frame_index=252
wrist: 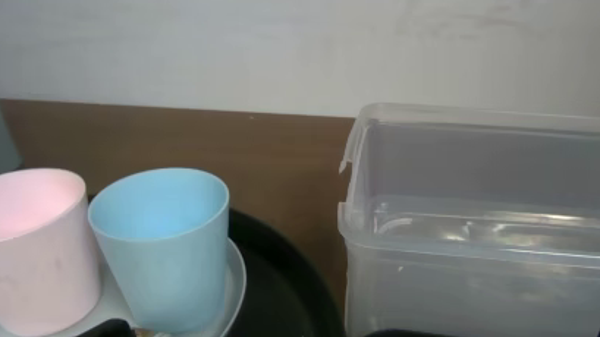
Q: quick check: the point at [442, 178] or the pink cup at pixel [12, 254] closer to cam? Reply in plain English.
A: Closer: the pink cup at pixel [12, 254]
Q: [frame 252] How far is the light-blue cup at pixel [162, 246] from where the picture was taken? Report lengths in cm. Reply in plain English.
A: About 25.9 centimetres from the camera.
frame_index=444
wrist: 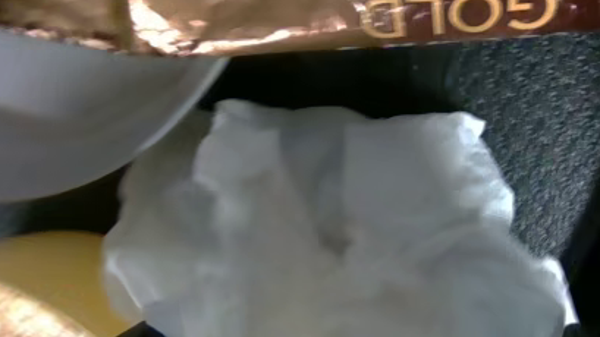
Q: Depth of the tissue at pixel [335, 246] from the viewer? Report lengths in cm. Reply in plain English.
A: 9.5 centimetres or so.
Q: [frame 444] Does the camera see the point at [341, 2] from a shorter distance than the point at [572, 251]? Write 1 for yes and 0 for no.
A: 1
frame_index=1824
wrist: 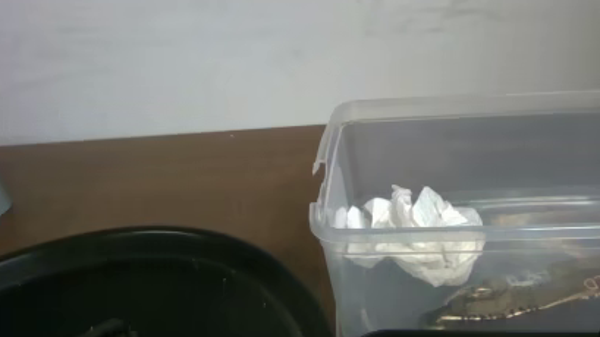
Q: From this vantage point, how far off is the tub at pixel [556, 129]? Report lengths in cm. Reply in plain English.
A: 38.1 centimetres, roughly.
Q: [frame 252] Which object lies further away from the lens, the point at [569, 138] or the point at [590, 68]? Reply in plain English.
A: The point at [590, 68] is further away.
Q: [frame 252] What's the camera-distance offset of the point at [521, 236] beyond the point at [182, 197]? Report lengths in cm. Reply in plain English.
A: Around 7.4 centimetres deeper.
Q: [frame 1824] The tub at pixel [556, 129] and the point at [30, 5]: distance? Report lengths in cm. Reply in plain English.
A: Around 60.2 centimetres, point to point.
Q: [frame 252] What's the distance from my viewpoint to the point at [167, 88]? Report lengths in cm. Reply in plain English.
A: It's roughly 65.4 centimetres from the lens.
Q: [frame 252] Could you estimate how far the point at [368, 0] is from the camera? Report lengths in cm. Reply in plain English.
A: It's about 55.4 centimetres away.
